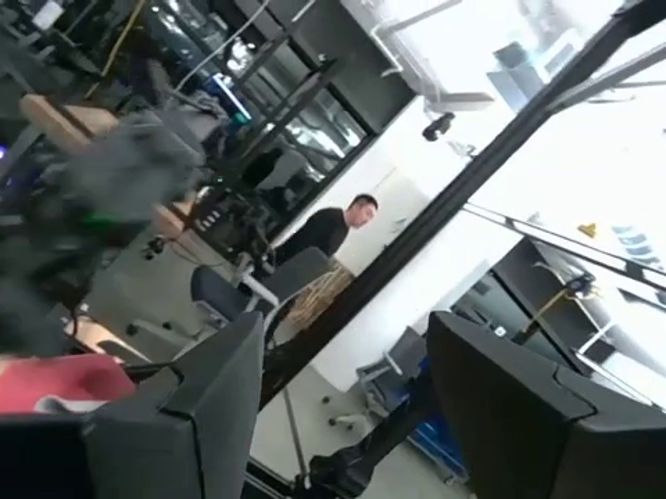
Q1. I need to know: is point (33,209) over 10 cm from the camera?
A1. yes

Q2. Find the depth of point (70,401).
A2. roughly 56.6 cm

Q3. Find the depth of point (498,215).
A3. roughly 355.0 cm

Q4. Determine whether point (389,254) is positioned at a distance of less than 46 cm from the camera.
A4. no

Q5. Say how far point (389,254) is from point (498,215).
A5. roughly 306.6 cm

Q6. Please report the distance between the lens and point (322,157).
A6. roughly 478.3 cm

